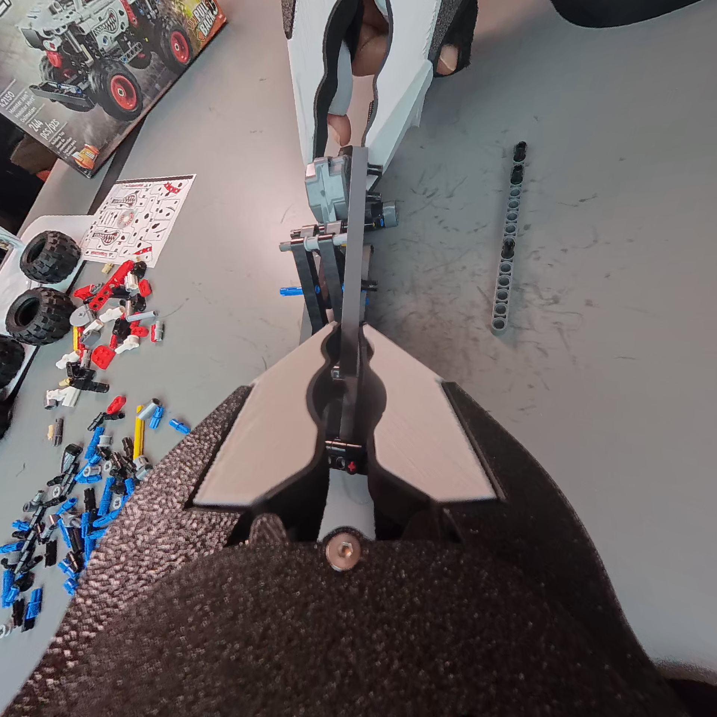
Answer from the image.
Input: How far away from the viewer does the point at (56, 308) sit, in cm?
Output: About 27.7 cm from the camera.
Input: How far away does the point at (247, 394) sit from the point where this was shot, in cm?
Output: I'd estimate 9.2 cm.
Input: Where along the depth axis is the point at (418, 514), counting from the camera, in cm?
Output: Depth: 6.2 cm.
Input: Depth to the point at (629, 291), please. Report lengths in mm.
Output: It's about 142 mm away.
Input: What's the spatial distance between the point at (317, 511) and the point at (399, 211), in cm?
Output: Approximately 19.1 cm.
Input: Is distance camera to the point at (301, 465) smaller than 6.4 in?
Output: Yes.
